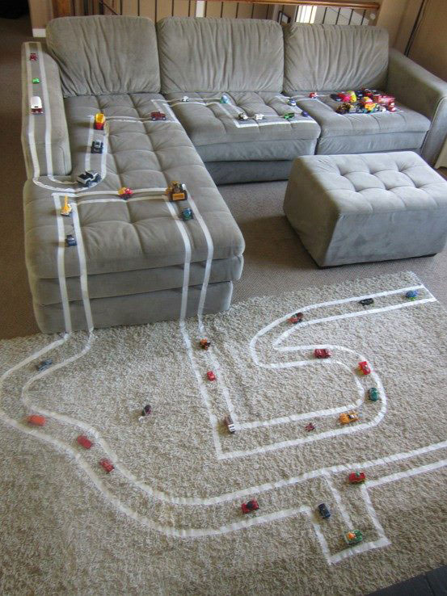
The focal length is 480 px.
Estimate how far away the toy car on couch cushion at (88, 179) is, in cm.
220.7
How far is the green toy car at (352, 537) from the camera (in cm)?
156.3
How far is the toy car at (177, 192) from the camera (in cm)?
217.4
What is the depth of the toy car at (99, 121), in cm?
263.3
